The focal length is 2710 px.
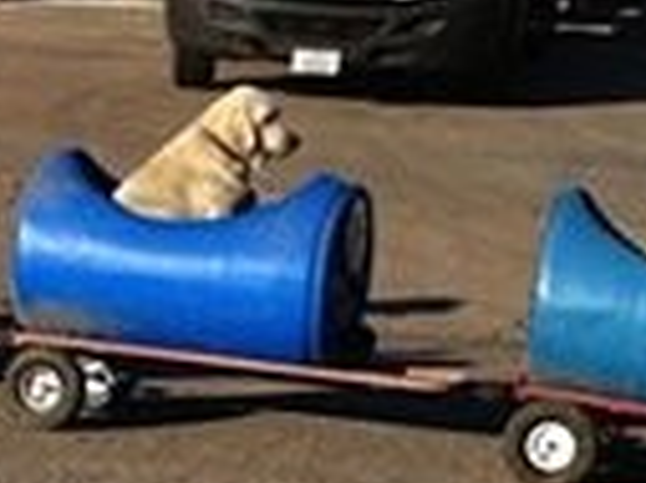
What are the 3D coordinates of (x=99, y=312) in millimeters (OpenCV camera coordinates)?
(-658, 211, 7992)

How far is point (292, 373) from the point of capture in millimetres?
7867

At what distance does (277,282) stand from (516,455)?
0.82 meters

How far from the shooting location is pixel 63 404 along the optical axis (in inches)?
315

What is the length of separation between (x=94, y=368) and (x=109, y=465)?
1.65ft

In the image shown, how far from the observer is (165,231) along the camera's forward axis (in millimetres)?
7968

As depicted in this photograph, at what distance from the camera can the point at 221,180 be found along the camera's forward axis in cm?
875

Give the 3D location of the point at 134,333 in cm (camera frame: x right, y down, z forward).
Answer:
(-55, 27, 797)

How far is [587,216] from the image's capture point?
7690mm

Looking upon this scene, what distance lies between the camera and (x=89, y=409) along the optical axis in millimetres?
8103

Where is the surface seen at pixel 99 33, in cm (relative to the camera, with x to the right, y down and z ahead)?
(-196, -184, 2387)

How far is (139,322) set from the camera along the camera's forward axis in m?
7.95

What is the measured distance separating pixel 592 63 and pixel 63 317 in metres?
15.5

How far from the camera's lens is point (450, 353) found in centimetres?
1010

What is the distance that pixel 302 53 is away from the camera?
18.8m
